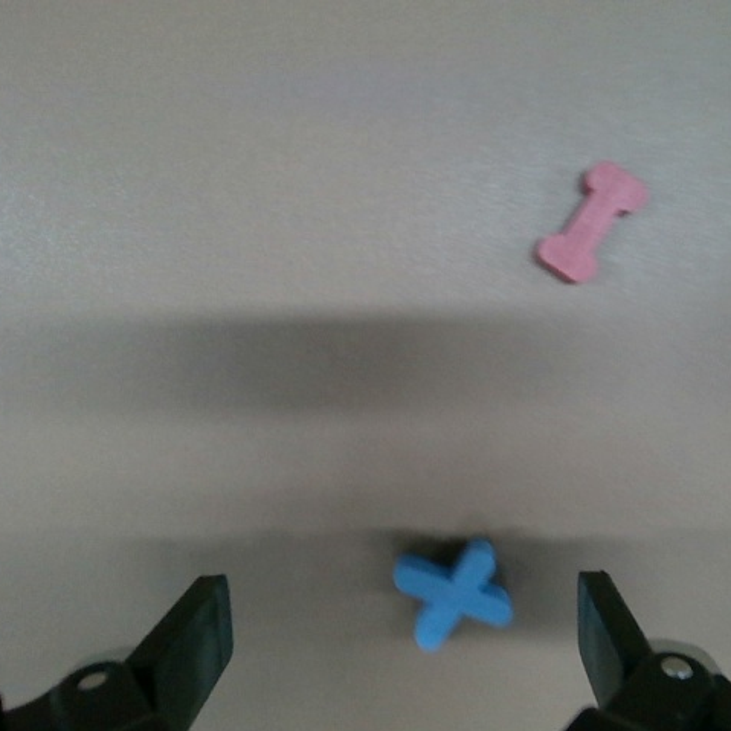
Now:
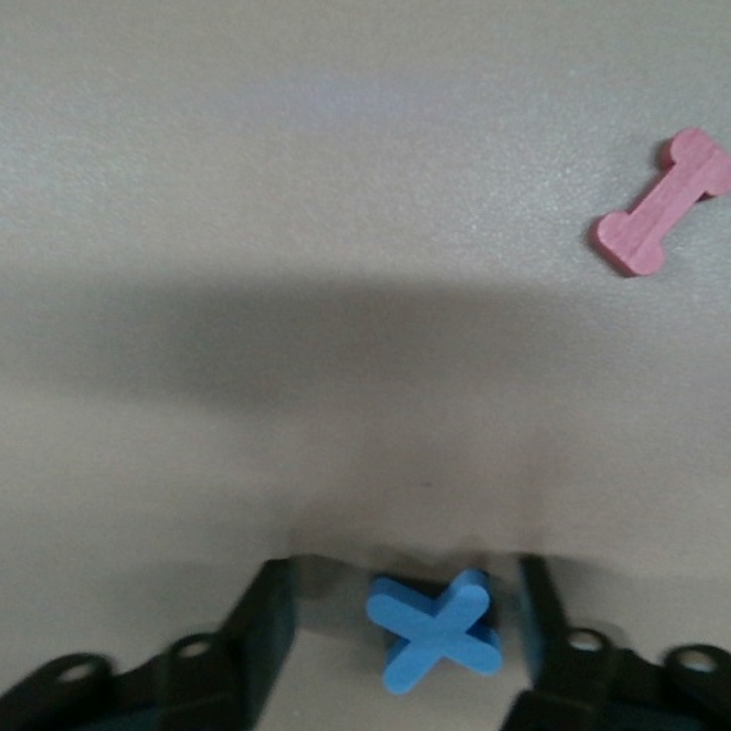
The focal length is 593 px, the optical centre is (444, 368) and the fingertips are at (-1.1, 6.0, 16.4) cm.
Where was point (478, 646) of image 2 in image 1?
[490, 602]
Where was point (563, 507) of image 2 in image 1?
[547, 479]
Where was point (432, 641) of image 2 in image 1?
[451, 602]
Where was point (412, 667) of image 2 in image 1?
[437, 626]
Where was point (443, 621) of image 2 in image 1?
[458, 585]
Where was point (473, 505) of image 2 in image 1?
[471, 485]
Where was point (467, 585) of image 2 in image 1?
[475, 552]
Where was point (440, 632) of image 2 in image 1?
[456, 594]
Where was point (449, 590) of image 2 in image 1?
[459, 558]
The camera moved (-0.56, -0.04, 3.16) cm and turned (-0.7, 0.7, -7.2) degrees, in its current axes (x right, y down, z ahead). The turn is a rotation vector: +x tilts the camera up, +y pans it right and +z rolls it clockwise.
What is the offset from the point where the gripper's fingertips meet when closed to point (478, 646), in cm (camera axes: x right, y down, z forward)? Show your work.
Same point in image 1: (490, 602)
Lens distortion: small
Without the rotation = (490, 602) rotated by (0.7, -0.7, 7.2) degrees = (453, 597)
Disparity in y = 597 - 646 = -49 px
Pixels from centre = 597 - 368 = 229 px
Depth = (focal length × move down - pixels from centre × move ahead) / disparity = (593 × (-0.04) - 229 × 3.16) / (-49) = (-23.72 - 723.64) / (-49) = -747.36 / (-49) = 15.3 cm
Right of the camera = (x - centre x) × depth / focal length = (478 - 444) × 15.3 / 593 = 0.9 cm
Down from the camera = (y - centre y) × depth / focal length = (646 - 368) × 15.3 / 593 = 7.2 cm
Offset = (right, down, depth) - fingertips = (0.9, 7.2, 15.3) - (-1.1, 6.0, 16.4) = (2.0, 1.2, -1.1) cm
Would closing now pinch that exact spot? maybe
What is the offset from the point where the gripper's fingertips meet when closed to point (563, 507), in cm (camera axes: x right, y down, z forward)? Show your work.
Same point in image 1: (547, 479)
Lens distortion: small
Without the rotation = (547, 479) rotated by (0.7, -0.7, 7.2) degrees = (525, 483)
Disparity in x = 525 - 563 = -38 px
Pixels from centre = 525 - 444 = 81 px
Depth = (focal length × move right - pixels from centre × move ahead) / disparity = (593 × (-0.56) - 81 × 3.16) / (-38) = (-332.08 - 255.96) / (-38) = -588.04 / (-38) = 15.5 cm
Right of the camera = (x - centre x) × depth / focal length = (563 - 444) × 15.5 / 593 = 3.1 cm
Down from the camera = (y - centre y) × depth / focal length = (507 - 368) × 15.5 / 593 = 3.6 cm
Offset = (right, down, depth) - fingertips = (3.1, 3.6, 15.5) - (-1.1, 6.0, 16.4) = (4.2, -2.4, -0.9) cm
Would closing now pinch that exact spot? no
